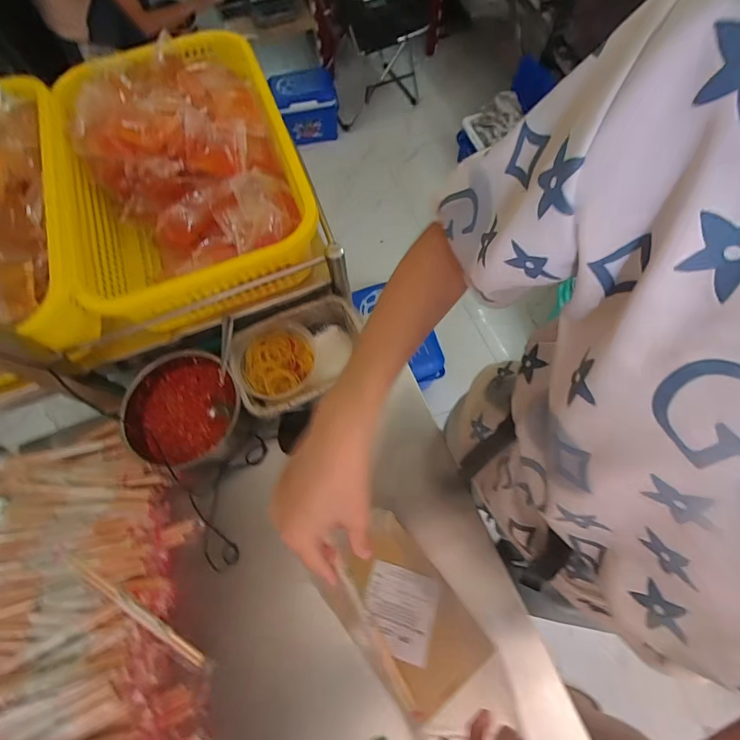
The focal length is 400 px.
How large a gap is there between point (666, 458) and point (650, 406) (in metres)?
0.024

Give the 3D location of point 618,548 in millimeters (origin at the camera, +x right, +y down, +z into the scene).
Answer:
(164, 117, 262)

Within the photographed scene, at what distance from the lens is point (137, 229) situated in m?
0.589

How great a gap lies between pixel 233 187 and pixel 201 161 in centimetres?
7.8

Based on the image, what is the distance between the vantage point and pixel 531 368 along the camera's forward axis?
0.352m

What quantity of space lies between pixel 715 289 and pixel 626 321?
0.105ft

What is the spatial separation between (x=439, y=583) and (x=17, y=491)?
1.849 ft

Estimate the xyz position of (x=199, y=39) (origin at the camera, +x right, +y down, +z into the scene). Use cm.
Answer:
(-26.1, -50.6, 60.9)

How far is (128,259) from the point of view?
570 millimetres

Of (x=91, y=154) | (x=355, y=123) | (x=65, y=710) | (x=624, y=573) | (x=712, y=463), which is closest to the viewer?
(x=712, y=463)

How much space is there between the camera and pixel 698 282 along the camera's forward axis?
152 millimetres

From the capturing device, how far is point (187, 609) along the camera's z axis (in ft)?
1.826

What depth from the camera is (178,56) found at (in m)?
0.606

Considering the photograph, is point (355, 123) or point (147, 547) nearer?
point (147, 547)

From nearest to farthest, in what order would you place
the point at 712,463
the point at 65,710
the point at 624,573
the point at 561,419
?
1. the point at 712,463
2. the point at 561,419
3. the point at 624,573
4. the point at 65,710

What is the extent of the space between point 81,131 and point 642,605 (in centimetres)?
80.7

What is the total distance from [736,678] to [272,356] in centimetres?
51.7

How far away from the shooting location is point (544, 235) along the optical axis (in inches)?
7.79

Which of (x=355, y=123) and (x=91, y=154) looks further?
(x=355, y=123)

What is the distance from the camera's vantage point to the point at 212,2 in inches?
67.48

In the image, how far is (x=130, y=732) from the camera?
41.5 centimetres

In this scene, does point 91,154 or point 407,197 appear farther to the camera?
point 407,197

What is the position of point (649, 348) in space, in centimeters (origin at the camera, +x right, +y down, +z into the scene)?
(12.0, -0.9, 17.1)
